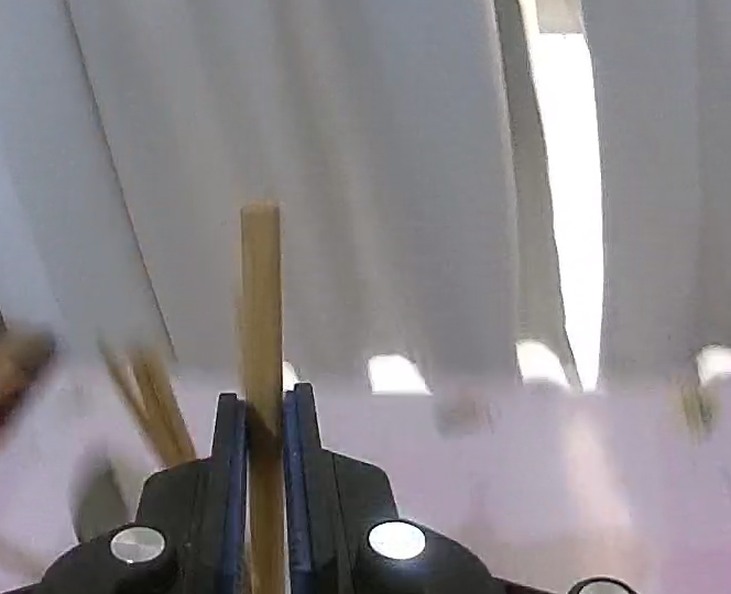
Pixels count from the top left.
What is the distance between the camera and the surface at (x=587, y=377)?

About 4.2 feet

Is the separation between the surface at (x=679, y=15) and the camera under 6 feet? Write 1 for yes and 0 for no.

1

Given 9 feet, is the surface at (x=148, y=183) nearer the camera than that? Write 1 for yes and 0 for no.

1

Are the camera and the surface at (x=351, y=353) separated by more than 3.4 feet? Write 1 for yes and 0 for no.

1

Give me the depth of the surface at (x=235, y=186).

About 4.2 feet

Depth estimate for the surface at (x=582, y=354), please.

About 4.1 feet

